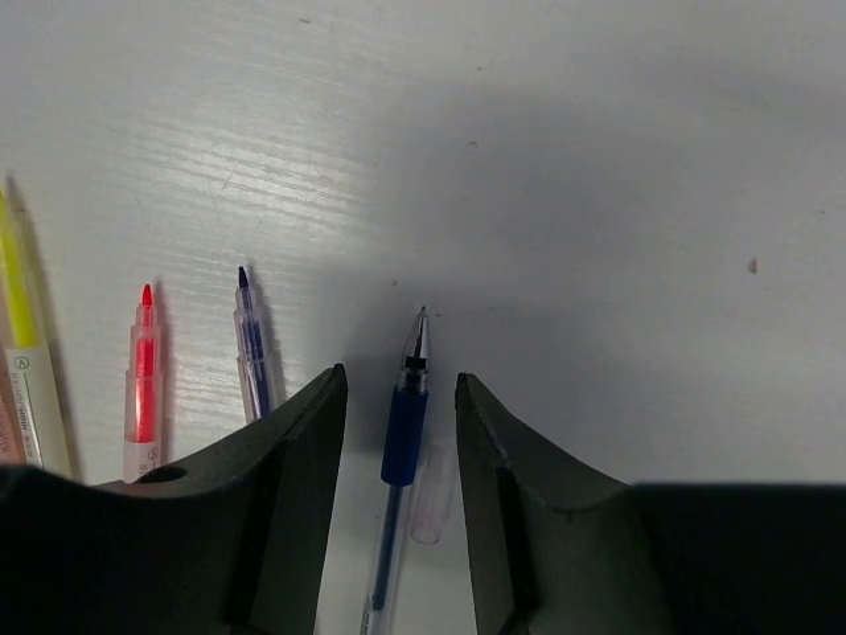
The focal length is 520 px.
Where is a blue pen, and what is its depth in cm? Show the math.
Location: (410, 400)
Edges: (382, 469), (414, 474)
Span in pixels = √((414 − 382)² + (474 − 469)²) = 32 px
True span ≈ 1.0 cm
Depth = focal length × true span / span in pixels = 520 × 1.0 / 32 = 16.2 cm
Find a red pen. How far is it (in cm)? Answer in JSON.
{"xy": [142, 433], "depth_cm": 15.1}
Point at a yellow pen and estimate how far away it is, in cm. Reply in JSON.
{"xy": [24, 340], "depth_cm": 14.4}
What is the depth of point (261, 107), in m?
0.137
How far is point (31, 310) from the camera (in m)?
0.144
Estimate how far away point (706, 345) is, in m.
0.159
